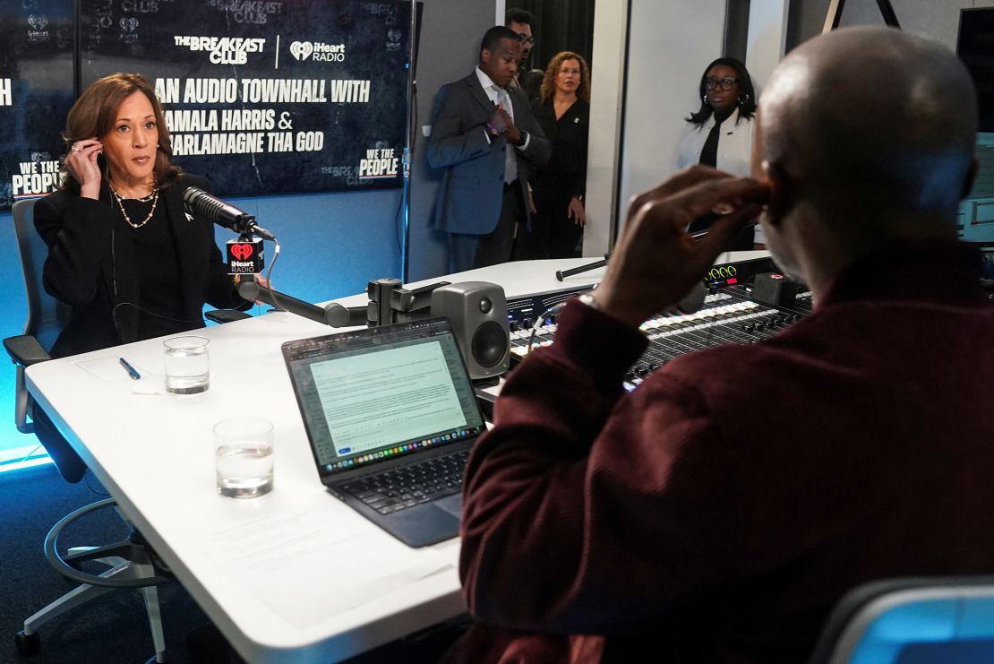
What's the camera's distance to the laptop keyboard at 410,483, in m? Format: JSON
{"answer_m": 2.03}
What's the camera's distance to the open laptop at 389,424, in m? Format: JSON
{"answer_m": 2.09}
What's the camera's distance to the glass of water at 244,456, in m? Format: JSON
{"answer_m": 2.03}
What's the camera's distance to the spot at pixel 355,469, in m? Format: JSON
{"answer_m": 2.05}
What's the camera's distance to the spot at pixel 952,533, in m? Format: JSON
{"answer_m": 1.43}
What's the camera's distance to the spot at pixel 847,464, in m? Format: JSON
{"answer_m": 1.42}
